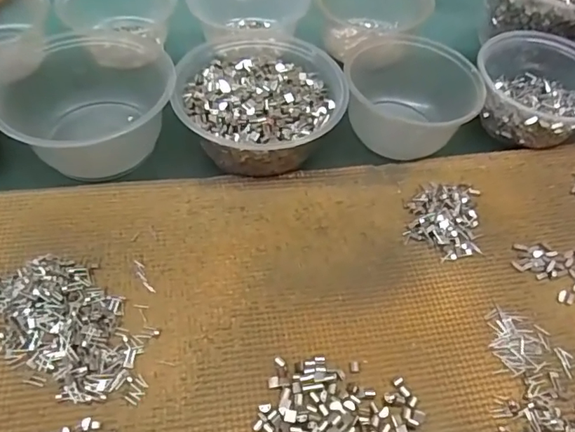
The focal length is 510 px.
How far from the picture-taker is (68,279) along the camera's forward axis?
0.334 metres

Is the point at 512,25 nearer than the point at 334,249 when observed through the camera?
No

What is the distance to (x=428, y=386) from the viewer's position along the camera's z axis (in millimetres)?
313

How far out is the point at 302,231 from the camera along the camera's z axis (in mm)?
381

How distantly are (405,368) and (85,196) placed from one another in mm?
262

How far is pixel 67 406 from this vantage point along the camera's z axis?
0.957 feet

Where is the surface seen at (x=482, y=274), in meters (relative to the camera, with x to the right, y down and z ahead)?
(0.139, 0.042, 0.361)

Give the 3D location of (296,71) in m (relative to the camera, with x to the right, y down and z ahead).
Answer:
(0.007, -0.121, 0.423)

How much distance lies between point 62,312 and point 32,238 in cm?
7.2

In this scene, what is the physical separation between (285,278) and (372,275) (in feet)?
0.206

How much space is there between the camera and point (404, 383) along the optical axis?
1.020 feet

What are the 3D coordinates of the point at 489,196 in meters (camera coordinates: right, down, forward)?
(0.161, -0.016, 0.402)

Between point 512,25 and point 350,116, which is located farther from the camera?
point 512,25

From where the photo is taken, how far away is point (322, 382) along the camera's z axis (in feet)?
1.002

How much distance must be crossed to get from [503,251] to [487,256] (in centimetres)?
1.4

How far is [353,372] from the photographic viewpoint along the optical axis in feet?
1.034

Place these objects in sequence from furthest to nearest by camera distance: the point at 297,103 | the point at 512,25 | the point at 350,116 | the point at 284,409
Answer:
the point at 512,25, the point at 350,116, the point at 297,103, the point at 284,409

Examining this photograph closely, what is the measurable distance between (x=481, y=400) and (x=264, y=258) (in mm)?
166

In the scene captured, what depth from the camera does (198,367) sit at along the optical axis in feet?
1.023

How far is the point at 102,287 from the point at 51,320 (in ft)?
0.120

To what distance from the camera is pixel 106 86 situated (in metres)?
0.442

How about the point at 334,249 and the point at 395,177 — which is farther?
the point at 395,177

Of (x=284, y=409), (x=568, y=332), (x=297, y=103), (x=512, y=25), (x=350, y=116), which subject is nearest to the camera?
(x=284, y=409)
